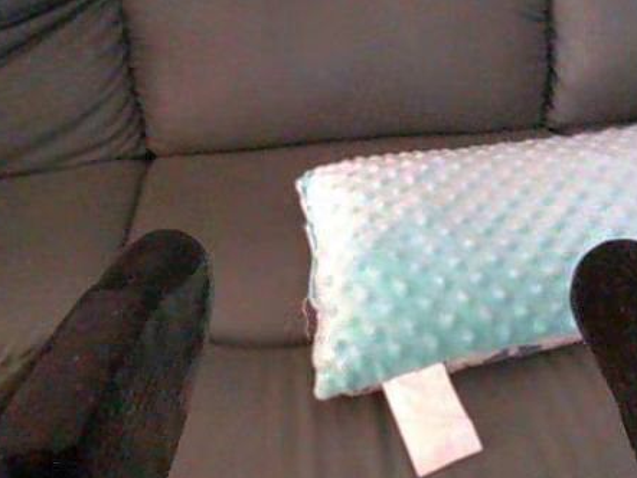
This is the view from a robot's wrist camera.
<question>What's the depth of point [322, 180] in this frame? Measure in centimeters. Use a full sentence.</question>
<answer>The camera sees point [322, 180] at a depth of 53.4 cm.</answer>
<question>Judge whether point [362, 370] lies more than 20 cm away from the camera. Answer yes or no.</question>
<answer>yes</answer>
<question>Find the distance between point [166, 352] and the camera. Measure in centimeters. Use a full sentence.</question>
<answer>From the lens, point [166, 352] is about 7.9 cm away.</answer>
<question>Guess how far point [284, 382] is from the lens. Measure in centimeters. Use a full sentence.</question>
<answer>The camera sees point [284, 382] at a depth of 44.8 cm.</answer>
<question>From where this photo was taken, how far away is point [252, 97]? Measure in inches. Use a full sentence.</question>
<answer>Point [252, 97] appears at a camera distance of 27.9 in.</answer>
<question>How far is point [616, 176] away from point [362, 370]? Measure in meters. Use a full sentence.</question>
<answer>The segment joining point [616, 176] and point [362, 370] has a length of 0.265 m.</answer>
